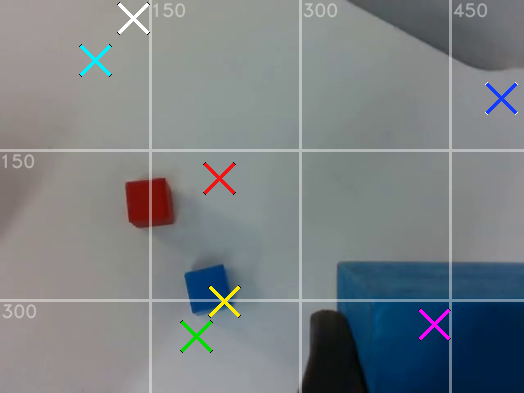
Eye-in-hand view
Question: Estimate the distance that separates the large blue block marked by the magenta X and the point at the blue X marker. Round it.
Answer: around 39 cm

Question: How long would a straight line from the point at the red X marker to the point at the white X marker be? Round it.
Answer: around 16 cm

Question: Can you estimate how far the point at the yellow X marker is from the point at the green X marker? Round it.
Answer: around 4 cm

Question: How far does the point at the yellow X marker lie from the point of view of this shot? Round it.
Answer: around 35 cm

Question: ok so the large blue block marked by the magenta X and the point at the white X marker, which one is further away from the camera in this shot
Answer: the point at the white X marker

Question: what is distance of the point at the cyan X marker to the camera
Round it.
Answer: around 42 cm

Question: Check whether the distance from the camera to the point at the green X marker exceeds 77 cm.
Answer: no

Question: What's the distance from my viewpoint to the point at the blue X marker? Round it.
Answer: around 42 cm

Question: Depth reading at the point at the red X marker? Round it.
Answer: around 40 cm

